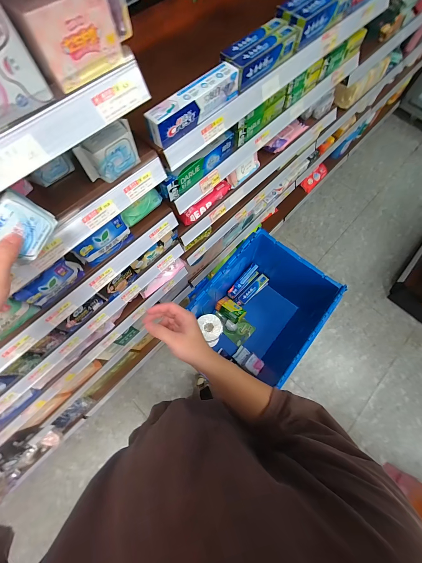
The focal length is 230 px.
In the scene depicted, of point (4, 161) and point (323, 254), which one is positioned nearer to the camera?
point (4, 161)

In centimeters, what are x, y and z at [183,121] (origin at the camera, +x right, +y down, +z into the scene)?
(-5.3, -30.9, 44.2)

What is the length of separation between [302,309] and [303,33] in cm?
95.5

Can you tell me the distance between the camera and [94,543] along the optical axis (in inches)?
9.91

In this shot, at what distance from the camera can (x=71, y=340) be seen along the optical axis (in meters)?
0.687

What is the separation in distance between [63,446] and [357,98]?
269.8cm

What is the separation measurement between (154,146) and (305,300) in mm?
914

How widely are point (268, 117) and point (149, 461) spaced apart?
2.881 feet

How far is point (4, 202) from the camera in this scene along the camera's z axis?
0.285m

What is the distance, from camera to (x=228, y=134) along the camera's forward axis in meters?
0.590

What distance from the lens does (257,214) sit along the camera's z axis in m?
1.340

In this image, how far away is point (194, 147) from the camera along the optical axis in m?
0.487

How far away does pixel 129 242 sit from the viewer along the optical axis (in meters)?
0.581

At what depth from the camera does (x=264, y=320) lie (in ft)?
3.959

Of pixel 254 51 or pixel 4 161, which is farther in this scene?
pixel 254 51

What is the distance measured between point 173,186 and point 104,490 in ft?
1.944

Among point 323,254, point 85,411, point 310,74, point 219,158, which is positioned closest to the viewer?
point 219,158

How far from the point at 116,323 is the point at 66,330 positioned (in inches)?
9.21

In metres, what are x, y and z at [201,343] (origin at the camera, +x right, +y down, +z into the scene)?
(-0.017, 0.112, 0.416)

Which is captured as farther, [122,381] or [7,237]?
[122,381]

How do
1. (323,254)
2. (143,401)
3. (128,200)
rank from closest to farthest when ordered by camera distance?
(128,200) < (143,401) < (323,254)

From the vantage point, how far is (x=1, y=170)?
26.6 cm

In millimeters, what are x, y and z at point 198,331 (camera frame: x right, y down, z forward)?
(-22, 93, 423)
